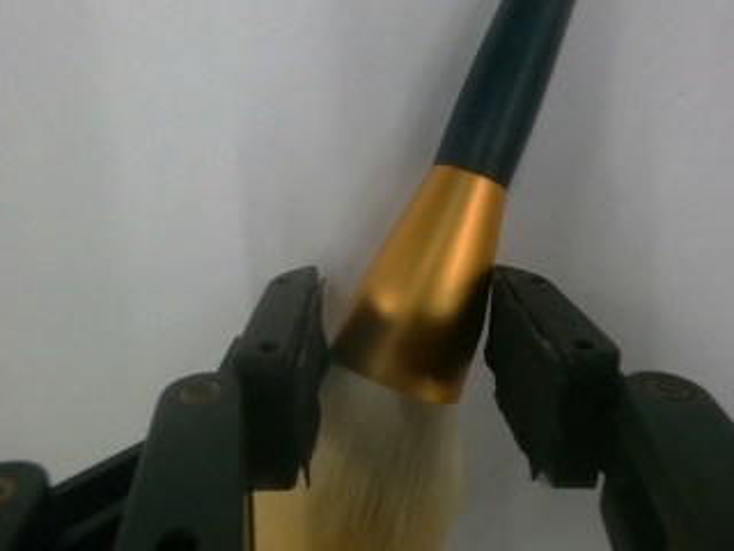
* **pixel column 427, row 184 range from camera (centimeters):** 8.9
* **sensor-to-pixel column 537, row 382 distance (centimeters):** 7.3
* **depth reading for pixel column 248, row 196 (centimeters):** 11.5
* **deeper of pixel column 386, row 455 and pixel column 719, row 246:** pixel column 719, row 246
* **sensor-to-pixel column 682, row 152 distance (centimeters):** 12.1
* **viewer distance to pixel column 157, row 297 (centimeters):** 11.5
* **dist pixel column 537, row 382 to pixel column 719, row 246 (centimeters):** 8.4
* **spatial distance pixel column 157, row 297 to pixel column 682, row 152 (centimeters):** 13.0
